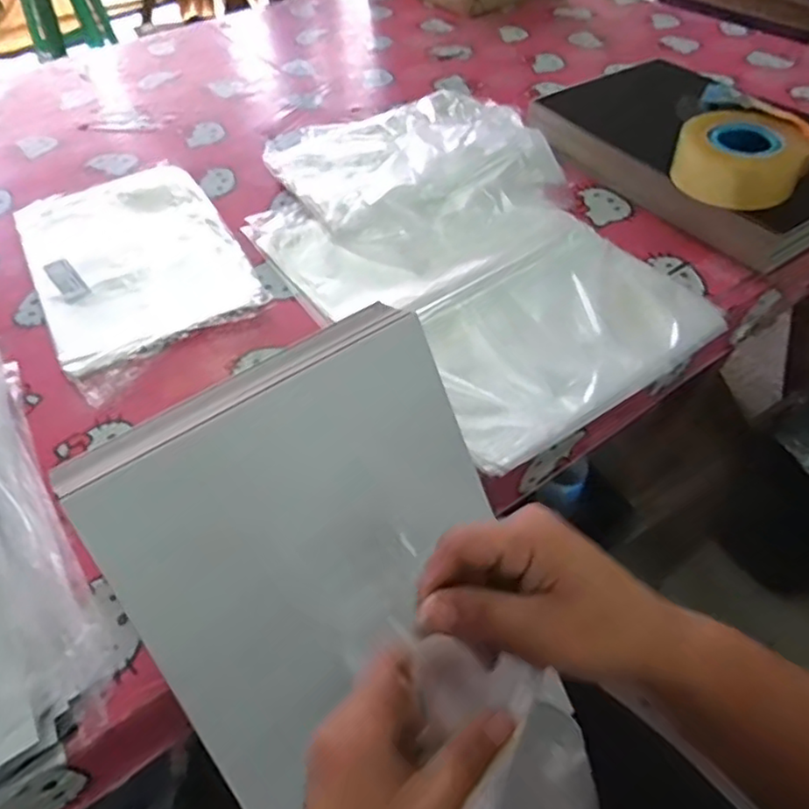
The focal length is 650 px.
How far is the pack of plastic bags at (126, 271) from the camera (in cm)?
76.2
